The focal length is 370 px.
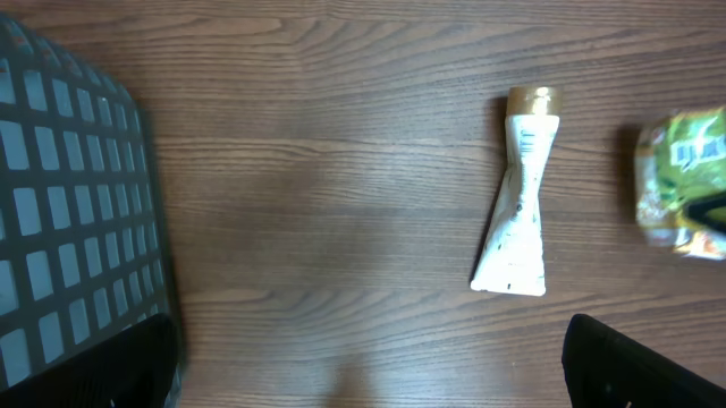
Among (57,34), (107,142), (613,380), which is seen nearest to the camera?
(613,380)

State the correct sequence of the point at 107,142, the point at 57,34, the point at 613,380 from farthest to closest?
the point at 57,34 > the point at 107,142 > the point at 613,380

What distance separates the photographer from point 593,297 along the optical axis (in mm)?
403

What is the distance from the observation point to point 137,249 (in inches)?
12.50

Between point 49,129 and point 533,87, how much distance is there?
0.367 meters

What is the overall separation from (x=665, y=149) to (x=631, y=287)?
16.1 centimetres

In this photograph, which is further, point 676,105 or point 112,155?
point 676,105

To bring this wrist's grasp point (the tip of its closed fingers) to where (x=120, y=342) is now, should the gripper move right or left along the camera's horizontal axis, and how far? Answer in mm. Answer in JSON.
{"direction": "left", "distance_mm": 49}

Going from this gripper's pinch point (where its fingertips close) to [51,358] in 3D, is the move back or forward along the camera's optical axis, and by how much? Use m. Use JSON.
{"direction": "forward", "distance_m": 0.112}

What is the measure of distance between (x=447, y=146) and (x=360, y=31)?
0.493 feet

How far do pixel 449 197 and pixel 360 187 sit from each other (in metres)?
0.096

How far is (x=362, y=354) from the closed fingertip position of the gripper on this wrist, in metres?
0.339

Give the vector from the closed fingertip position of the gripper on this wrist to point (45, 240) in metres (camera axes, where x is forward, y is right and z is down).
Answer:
(0.118, -0.186, -0.013)

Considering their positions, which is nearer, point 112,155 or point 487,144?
point 112,155

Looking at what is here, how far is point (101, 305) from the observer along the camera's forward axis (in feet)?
0.837

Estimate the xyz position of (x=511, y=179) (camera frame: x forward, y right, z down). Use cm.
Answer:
(37.1, 14.7, -2.6)

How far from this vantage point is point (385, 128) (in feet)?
1.272

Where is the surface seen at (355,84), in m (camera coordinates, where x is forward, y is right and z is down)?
(0.384, -0.010, -0.126)

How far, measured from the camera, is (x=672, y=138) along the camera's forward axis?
32.5 cm

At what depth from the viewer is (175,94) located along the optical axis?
384mm

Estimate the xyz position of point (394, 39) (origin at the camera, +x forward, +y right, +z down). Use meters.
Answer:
(0.380, 0.030, -0.172)

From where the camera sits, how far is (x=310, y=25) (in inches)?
14.92

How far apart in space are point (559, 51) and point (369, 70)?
0.200 meters

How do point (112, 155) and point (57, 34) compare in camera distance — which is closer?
point (112, 155)

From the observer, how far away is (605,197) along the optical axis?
1.294ft

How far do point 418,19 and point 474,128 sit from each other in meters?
0.127

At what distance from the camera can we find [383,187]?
1.288ft
